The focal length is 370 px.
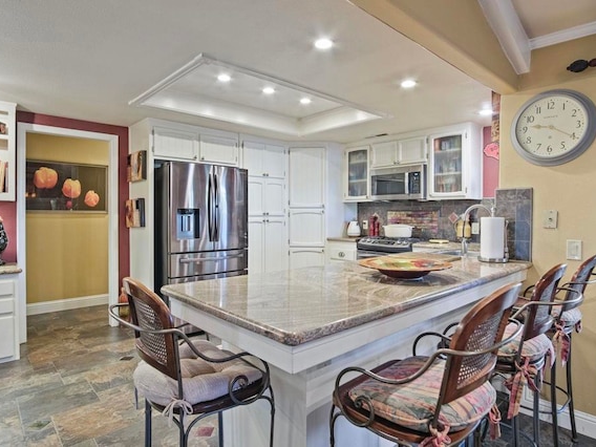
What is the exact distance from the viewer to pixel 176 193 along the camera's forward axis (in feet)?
12.8

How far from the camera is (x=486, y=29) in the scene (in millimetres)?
2085

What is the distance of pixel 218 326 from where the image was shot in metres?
1.34

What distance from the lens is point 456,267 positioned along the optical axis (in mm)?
2257

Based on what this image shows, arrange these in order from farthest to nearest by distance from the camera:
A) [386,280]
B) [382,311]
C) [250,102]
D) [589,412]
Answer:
[250,102]
[589,412]
[386,280]
[382,311]

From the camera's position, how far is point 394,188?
472 cm

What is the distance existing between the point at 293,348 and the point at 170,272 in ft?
10.2

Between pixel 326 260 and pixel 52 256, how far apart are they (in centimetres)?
372

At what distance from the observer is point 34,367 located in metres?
3.16

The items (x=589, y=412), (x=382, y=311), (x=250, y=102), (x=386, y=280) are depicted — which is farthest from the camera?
(x=250, y=102)

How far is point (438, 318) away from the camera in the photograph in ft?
6.44

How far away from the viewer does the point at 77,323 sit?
446cm

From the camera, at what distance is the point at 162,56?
2.45m

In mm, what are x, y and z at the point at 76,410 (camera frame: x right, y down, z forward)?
(-1459, 1233, 2464)

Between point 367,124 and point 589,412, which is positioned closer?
point 589,412

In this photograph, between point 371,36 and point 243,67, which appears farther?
point 243,67

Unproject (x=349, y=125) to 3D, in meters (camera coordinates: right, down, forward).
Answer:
(0.59, -1.11, 4.15)

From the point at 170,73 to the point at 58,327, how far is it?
10.8 feet

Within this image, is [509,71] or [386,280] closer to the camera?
[386,280]

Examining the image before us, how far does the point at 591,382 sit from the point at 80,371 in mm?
3672

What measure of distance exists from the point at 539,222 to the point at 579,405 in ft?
3.75

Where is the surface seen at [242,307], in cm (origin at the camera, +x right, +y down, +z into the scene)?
(-19, 30, 131)

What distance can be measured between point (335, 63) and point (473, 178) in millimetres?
2418
